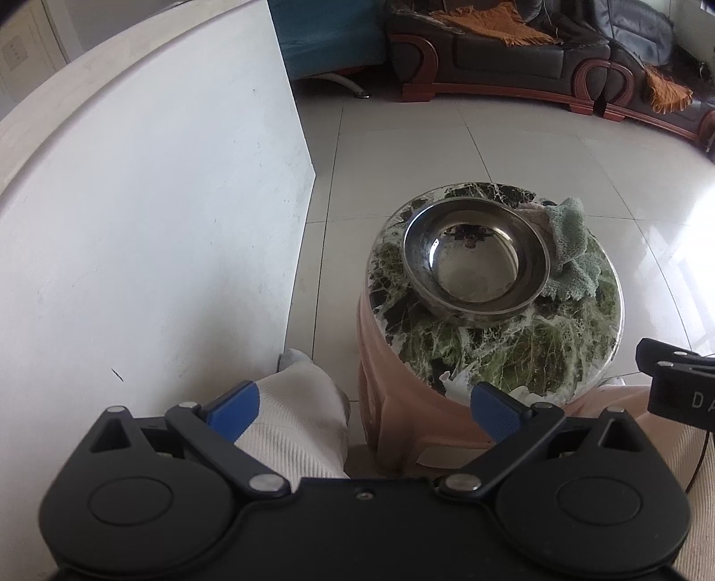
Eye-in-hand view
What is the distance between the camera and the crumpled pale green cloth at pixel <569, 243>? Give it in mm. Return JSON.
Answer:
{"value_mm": 289}
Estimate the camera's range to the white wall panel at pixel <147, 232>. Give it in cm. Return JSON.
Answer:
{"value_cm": 36.9}
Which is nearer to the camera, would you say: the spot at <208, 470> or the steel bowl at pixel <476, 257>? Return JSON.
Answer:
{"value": "spot at <208, 470>"}
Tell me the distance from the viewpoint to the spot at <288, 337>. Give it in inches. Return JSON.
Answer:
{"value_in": 36.2}
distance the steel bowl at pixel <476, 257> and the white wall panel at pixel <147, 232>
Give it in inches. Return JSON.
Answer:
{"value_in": 15.9}
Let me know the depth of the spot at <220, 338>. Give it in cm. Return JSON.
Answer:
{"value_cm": 56.7}
